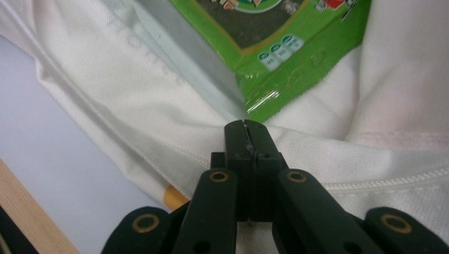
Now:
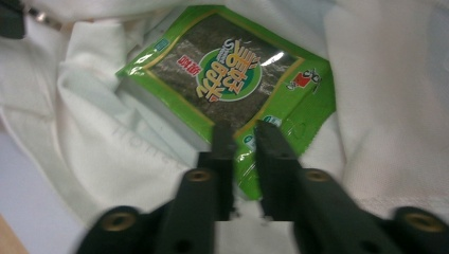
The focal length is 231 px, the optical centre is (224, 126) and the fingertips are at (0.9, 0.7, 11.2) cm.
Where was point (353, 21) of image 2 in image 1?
out of view
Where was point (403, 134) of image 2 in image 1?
[436, 73]
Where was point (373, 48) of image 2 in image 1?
out of view
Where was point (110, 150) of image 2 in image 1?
[103, 43]
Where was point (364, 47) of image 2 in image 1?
out of view
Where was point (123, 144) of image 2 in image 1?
[119, 40]
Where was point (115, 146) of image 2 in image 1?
[110, 39]
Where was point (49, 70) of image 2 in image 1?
out of view
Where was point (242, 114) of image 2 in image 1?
[260, 29]
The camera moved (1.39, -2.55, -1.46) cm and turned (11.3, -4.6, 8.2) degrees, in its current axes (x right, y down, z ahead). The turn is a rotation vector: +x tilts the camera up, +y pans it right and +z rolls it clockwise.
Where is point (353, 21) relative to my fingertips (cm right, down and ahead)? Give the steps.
In image 1: out of view, so can't triangulate
Depth by eye: about 14.0 cm
Right of the camera = (x - centre x) * depth / focal length = (353 - 224) * 14.0 / 231 = 7.8 cm
Down from the camera = (y - centre y) * depth / focal length = (21 - 126) * 14.0 / 231 = -6.4 cm
From the fingertips = (right, down, depth) - fingertips = (7.8, -6.4, 14.0) - (0.9, 0.7, 11.2) = (6.9, -7.1, 2.8) cm
Between the fingers? no
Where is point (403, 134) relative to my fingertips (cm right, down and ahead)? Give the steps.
In image 1: (436, 73)
Lens distortion: small
Without the rotation = (436, 73) rotated by (-11.3, 4.6, -8.2) degrees = (456, 85)
Disparity in x = 456 - 403 = 53 px
Pixels from centre = 456 - 224 = 232 px
Depth = (focal length * move right - pixels from centre * move ahead) / disparity = (231 * 1.39 - 232 * (-1.46)) / 53 = (321.09 - (-338.72)) / 53 = 659.81 / 53 = 12.4 cm
Right of the camera = (x - centre x) * depth / focal length = (403 - 224) * 12.4 / 231 = 9.6 cm
Down from the camera = (y - centre y) * depth / focal length = (134 - 126) * 12.4 / 231 = 0.4 cm
From the fingertips = (right, down, depth) - fingertips = (9.6, 0.4, 12.4) - (0.9, 0.7, 11.2) = (8.7, -0.3, 1.2) cm
Between the fingers? no
